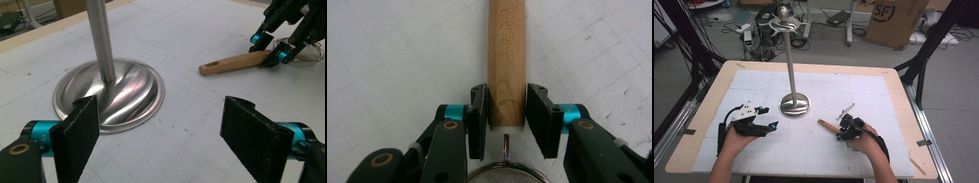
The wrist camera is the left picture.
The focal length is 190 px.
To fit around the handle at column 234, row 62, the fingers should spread 2.1 cm.
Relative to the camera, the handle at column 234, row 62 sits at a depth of 28.3 cm.
